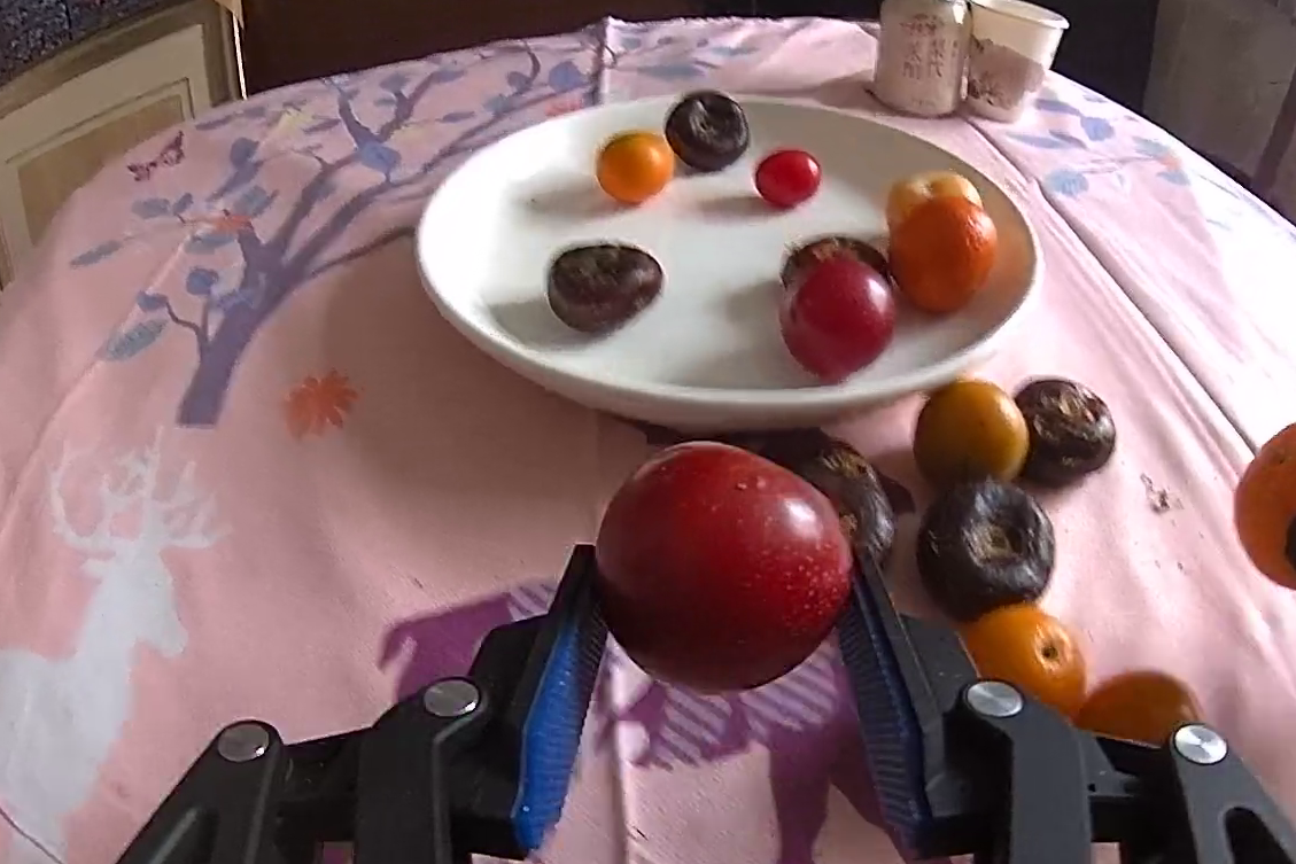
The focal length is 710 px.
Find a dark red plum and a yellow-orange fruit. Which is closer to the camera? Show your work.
Dark red plum: at (718, 555), depth ≈ 9.7 cm
Yellow-orange fruit: at (970, 429), depth ≈ 20.1 cm
Comparison: 9.7 < 20.1
Closer to the camera: dark red plum
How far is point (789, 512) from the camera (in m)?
0.10
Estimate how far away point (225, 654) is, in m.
0.16
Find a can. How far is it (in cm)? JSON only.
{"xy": [921, 46], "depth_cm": 42.6}
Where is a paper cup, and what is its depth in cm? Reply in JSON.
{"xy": [1008, 52], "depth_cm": 42.3}
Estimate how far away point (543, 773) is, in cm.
7.3
